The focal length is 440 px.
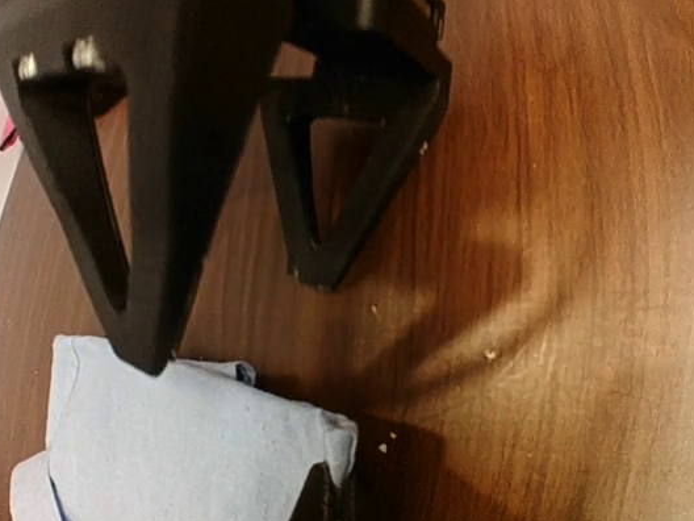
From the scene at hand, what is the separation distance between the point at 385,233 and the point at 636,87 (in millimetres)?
100

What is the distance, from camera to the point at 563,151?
0.125 m

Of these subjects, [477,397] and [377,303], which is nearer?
[477,397]

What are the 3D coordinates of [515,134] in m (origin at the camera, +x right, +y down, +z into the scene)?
(0.056, -0.041, 0.134)

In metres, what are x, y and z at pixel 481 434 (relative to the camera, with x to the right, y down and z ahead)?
(0.039, 0.050, 0.116)

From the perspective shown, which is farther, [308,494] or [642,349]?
[642,349]

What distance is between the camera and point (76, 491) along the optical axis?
0.538 ft

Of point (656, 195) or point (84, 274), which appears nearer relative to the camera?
point (84, 274)

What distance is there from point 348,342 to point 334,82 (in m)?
0.086

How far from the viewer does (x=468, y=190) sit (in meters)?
0.138

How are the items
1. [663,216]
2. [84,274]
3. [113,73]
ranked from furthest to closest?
1. [663,216]
2. [84,274]
3. [113,73]

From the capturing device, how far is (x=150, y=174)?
0.187ft

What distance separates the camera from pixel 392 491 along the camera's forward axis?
0.404 feet

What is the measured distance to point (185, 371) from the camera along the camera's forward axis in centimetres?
15.8

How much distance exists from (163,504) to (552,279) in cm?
15.6

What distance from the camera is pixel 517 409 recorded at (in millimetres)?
113

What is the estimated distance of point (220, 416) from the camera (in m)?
0.142

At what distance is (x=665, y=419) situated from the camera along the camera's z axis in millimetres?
91

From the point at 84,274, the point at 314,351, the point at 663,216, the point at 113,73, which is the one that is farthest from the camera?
the point at 314,351

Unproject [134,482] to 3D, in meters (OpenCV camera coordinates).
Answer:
(-0.085, 0.090, 0.150)

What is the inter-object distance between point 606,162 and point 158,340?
129 millimetres

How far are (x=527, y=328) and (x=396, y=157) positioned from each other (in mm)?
64

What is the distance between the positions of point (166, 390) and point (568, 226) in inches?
6.03
